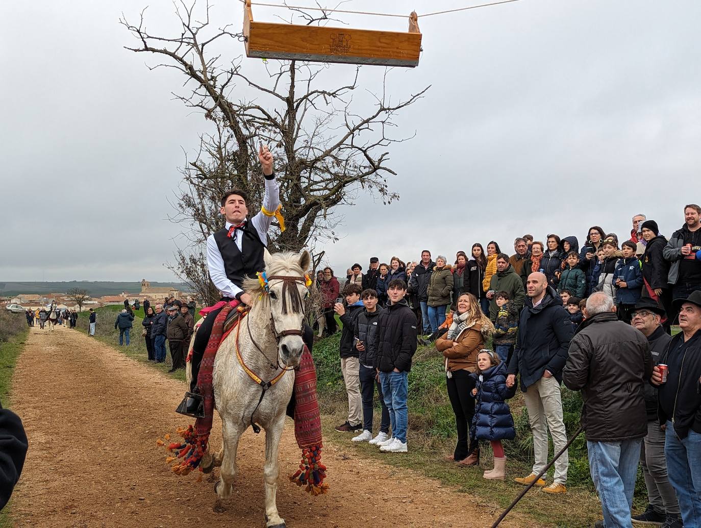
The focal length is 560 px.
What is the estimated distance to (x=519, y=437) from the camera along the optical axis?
8.94m

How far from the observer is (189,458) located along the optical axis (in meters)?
6.24

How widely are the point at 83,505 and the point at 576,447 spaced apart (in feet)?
21.6

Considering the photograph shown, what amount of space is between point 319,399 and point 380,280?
14.5ft

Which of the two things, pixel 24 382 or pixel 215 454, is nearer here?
pixel 215 454

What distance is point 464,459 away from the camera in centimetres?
825

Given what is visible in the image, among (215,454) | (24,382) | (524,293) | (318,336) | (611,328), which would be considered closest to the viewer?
(611,328)

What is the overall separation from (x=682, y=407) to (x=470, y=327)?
360 cm

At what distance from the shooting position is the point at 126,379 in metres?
17.1

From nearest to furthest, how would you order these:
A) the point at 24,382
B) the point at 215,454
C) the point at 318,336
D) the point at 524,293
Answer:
the point at 215,454
the point at 524,293
the point at 24,382
the point at 318,336

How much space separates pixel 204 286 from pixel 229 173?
3834 millimetres

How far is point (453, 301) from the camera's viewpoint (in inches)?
569

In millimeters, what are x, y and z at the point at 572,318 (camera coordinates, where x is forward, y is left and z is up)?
(10203, -4012, -979)

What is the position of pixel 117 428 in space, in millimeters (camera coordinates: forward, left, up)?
(10664, 4415, -3117)

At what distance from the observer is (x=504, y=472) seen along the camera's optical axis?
7551 millimetres

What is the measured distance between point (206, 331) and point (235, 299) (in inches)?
21.9

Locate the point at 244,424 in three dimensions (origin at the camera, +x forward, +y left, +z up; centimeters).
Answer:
(573, 108, -163)

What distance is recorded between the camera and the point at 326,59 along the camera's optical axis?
24.4ft

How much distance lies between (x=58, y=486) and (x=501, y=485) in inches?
225

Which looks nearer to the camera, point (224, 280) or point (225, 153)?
point (224, 280)

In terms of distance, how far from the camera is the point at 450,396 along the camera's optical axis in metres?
8.51

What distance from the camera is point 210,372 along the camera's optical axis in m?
6.11
